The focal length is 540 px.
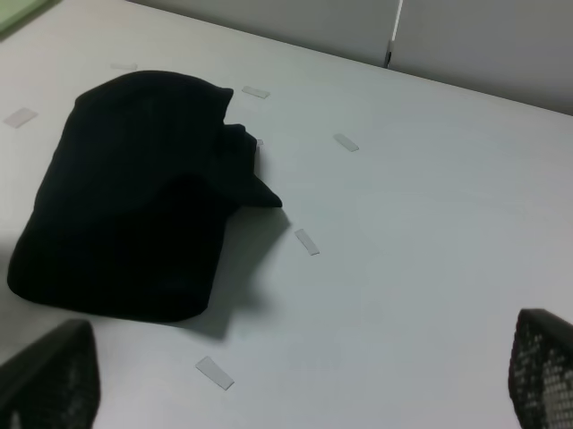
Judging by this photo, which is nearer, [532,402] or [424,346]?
[532,402]

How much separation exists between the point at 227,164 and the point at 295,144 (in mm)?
106

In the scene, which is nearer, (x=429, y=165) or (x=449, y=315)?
(x=449, y=315)

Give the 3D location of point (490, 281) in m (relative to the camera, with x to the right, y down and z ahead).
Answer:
(0.175, 0.057, 0.476)

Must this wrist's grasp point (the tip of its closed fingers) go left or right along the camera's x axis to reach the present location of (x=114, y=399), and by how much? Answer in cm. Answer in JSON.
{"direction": "left", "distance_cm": 12.4}

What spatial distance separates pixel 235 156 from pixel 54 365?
420mm

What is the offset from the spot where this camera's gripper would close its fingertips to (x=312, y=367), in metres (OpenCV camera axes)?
(0.015, 0.085, 0.289)

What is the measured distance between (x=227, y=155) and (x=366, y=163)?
151mm

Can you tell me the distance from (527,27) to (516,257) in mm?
276

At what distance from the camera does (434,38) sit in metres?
0.652

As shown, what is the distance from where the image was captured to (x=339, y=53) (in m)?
0.714

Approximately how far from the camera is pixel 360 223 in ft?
1.679

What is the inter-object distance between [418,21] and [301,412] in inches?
18.49

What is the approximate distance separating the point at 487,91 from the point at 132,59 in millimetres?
438

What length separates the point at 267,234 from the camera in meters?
0.494

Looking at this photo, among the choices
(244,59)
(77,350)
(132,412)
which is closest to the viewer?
(77,350)

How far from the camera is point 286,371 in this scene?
1.331 ft

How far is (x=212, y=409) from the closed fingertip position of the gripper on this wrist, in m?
0.288

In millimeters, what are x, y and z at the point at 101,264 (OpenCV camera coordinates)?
(-146, 38, 430)

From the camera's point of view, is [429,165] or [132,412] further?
[429,165]

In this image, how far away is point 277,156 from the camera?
56.8cm

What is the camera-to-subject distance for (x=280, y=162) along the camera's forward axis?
1.848 ft

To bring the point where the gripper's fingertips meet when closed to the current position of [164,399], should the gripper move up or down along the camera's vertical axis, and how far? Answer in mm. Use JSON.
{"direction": "down", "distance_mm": 99}

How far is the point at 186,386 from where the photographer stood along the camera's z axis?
15.46 inches

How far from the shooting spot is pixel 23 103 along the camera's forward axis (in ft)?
1.962

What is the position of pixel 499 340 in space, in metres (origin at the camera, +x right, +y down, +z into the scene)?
(0.167, 0.099, 0.437)

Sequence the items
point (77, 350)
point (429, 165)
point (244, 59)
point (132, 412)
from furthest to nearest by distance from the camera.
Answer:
1. point (244, 59)
2. point (429, 165)
3. point (132, 412)
4. point (77, 350)
